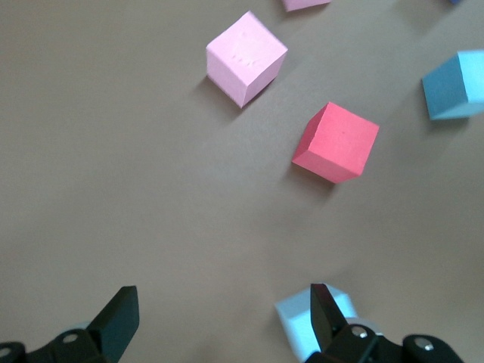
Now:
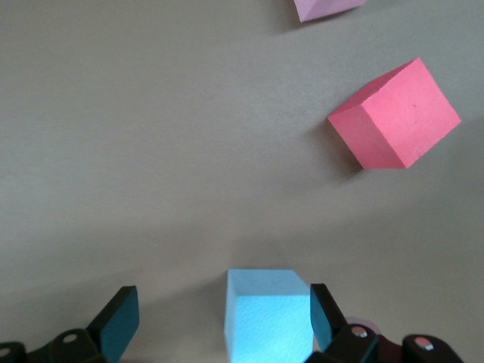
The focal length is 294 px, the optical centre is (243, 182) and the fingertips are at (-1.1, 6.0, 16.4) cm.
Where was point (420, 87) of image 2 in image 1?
[340, 119]
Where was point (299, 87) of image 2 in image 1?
[262, 150]
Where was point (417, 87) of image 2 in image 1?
[338, 120]
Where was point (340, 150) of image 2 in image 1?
[313, 179]
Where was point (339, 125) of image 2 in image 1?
[302, 163]
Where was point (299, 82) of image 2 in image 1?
[260, 147]
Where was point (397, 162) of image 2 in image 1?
[352, 173]
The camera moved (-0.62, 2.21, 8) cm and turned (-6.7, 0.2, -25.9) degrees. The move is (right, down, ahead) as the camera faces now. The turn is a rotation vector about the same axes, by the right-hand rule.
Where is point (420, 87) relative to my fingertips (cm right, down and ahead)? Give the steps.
In image 1: (340, 119)
Lens distortion: small
Corrected for the turn = (340, 119) rotated by (6.7, -0.2, 25.9) degrees = (367, 134)
Shift in x = 367 - 420 = -53 px
Pixels from centre = 367 - 243 = 124 px
Depth = (focal length × move right - pixels from centre × move ahead) / shift = (294 × (-0.62) - 124 × 8) / (-53) = (-182.28 - 992) / (-53) = -1174.28 / (-53) = 22.2 cm
Right of the camera ≈ 13.6 cm
Down from the camera ≈ -7.3 cm
From the fingertips = (right, down, depth) - fingertips = (13.6, -7.3, 22.2) - (-1.1, 6.0, 16.4) = (14.7, -13.3, 5.8) cm
Would closing now pinch that exact spot? no
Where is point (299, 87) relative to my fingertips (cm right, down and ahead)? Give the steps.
In image 1: (262, 150)
Lens distortion: small
Corrected for the turn = (262, 150) rotated by (6.7, -0.2, 25.9) degrees = (281, 127)
Shift in y = 127 - 87 = 40 px
Pixels from centre = 127 - 182 = -55 px
Depth = (focal length × move down - pixels from centre × move ahead) / shift = (294 × 2.21 - (-55) × 8) / 40 = (649.74 - (-440)) / 40 = 1089.74 / 40 = 27.2 cm
Right of the camera = (x - centre x) × depth / focal length = (299 - 243) × 27.2 / 294 = 5.2 cm
Down from the camera = (y - centre y) × depth / focal length = (87 - 182) × 27.2 / 294 = -8.8 cm
From the fingertips = (right, down, depth) - fingertips = (5.2, -8.8, 27.2) - (-1.1, 6.0, 16.4) = (6.3, -14.8, 10.8) cm
Would closing now pinch that exact spot? no
